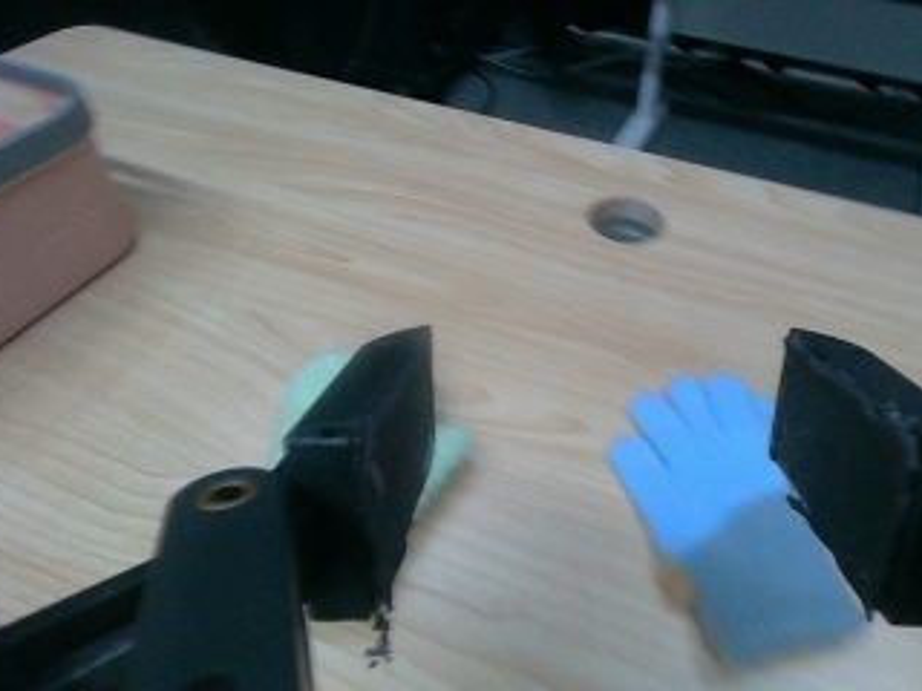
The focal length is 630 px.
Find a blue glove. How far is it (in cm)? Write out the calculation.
Location: (704, 482)
Edge pixels: (671, 383), (785, 651)
Span in pixels = √((785 − 671)² + (651 − 383)²) = 291 px
Real span ≈ 12.7 cm
Distance from the camera = focal length × real span ÷ span in pixels = 630 × 12.7 ÷ 291 = 27.5 cm
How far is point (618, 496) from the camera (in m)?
0.272
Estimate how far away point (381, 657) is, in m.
0.226
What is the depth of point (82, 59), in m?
0.527
